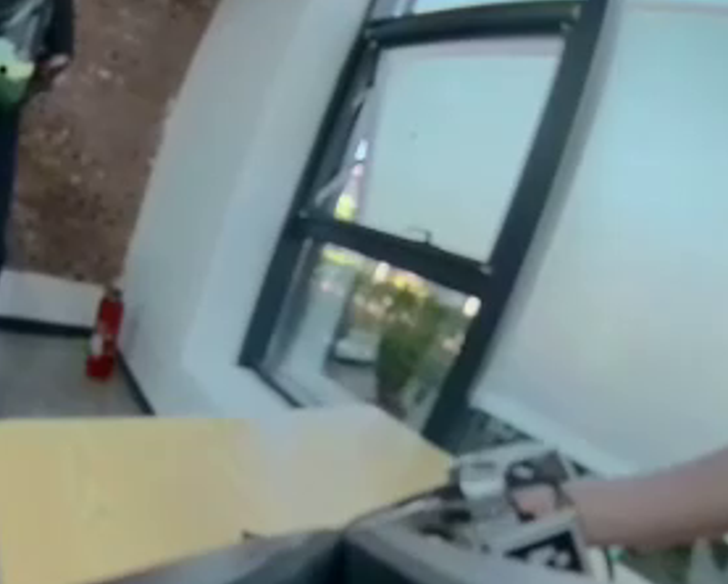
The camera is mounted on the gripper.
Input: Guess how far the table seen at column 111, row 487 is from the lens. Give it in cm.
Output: around 29 centimetres
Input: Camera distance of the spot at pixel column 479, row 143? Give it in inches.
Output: around 50 inches
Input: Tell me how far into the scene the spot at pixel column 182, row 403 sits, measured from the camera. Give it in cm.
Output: around 139 centimetres
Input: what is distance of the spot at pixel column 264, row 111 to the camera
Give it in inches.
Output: around 55 inches
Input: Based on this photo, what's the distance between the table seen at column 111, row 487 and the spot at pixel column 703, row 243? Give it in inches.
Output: around 47 inches
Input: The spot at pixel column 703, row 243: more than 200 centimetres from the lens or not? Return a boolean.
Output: false
